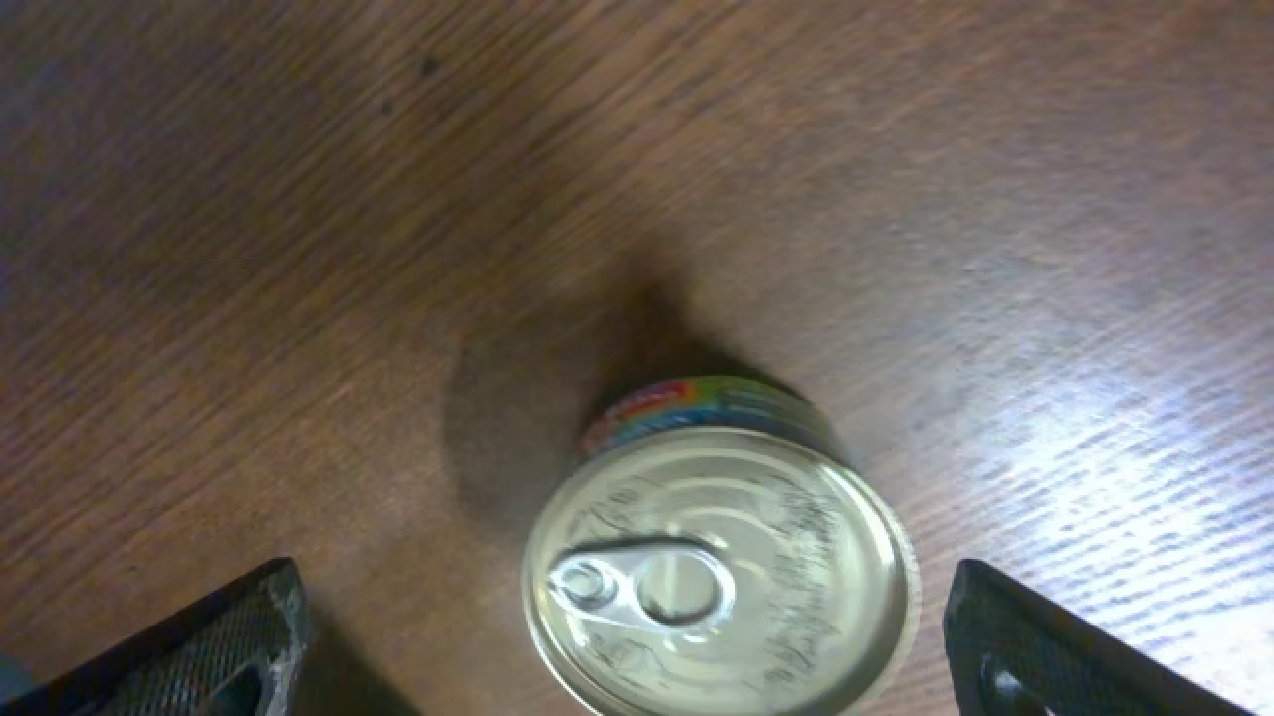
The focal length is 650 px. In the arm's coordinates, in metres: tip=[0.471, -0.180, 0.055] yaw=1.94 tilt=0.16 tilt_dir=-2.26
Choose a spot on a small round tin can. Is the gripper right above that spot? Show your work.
Small round tin can: pixel (723, 577)
Where the gripper would land: (644, 492)
Error right in the image ≈ 0.016 m
Error up in the image ≈ -0.019 m
Image right, in the arm's axes = (cos(yaw), sin(yaw)) = (cos(1.94), sin(1.94)) = (-0.361, 0.933)
Image up, in the arm's axes = (-sin(yaw), cos(yaw)) = (-0.933, -0.361)
Move = error right × image right + error up × image up = 0.016 × (-0.361, 0.933) + (-0.019) × (-0.933, -0.361) = (0.012, 0.022) m
New position = tip + move = (0.471, -0.180) + (0.012, 0.022) = (0.483, -0.158) m
Length of the move = √(0.012² + 0.022²) = 0.025 m
Lined up (within 0.02 m)? 0.025 ≥ 0.02, so no
